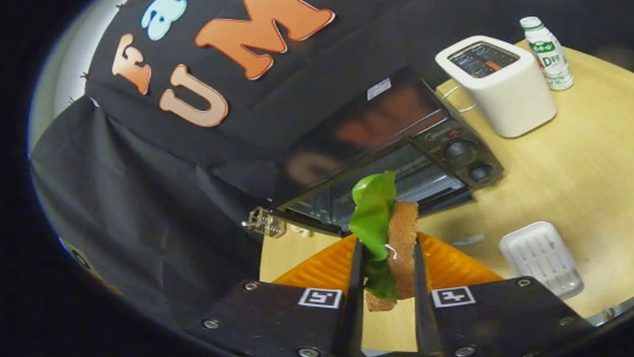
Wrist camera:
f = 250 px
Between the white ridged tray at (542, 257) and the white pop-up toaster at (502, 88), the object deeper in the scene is the white pop-up toaster.
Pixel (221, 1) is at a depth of 50.9cm.
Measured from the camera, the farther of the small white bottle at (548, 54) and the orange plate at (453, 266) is the small white bottle.
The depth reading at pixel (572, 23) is 28.5cm.
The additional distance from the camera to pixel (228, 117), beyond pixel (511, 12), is 51.4cm.
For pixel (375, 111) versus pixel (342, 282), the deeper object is pixel (375, 111).
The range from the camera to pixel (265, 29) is 58.5cm.
